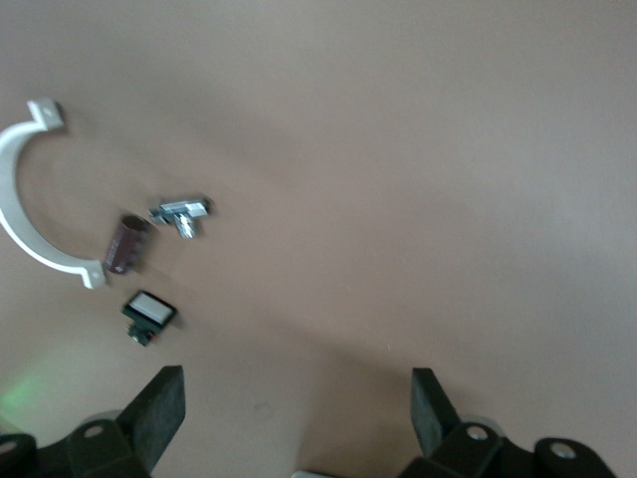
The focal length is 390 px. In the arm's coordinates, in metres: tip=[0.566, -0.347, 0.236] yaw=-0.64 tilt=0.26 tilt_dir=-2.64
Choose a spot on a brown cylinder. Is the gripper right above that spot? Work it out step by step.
Brown cylinder: at (125, 244)
Where the gripper would land: (337, 228)
Offset right in the picture ≈ -0.222 m
Offset up in the picture ≈ -0.017 m
Picture right, in the arm's axes = (cos(yaw), sin(yaw)) = (cos(-0.64), sin(-0.64)) = (0.802, -0.597)
Picture up, in the arm's axes = (-sin(yaw), cos(yaw)) = (0.597, 0.802)
Move = offset right × picture right + offset up × picture up = -0.222 × (0.802, -0.597) + (-0.017) × (0.597, 0.802) = (-0.188, 0.119) m
Goal = tip + move = (0.566, -0.347) + (-0.188, 0.119) = (0.378, -0.228) m
Distance to move = √((-0.188)² + 0.119²) = 0.222 m
Lined up (within 0.02 m)? 0.222 ≥ 0.02, so no
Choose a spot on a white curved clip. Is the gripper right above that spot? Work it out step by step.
White curved clip: at (29, 224)
Where the gripper would land: (337, 228)
Offset right in the picture ≈ -0.350 m
Offset up in the picture ≈ -0.002 m
Picture right, in the arm's axes = (cos(yaw), sin(yaw)) = (cos(-0.64), sin(-0.64)) = (0.802, -0.597)
Picture up, in the arm's axes = (-sin(yaw), cos(yaw)) = (0.597, 0.802)
Move = offset right × picture right + offset up × picture up = -0.350 × (0.802, -0.597) + (-0.002) × (0.597, 0.802) = (-0.282, 0.207) m
Goal = tip + move = (0.566, -0.347) + (-0.282, 0.207) = (0.284, -0.140) m
Distance to move = √((-0.282)² + 0.207²) = 0.350 m
Lined up (within 0.02 m)? 0.350 ≥ 0.02, so no
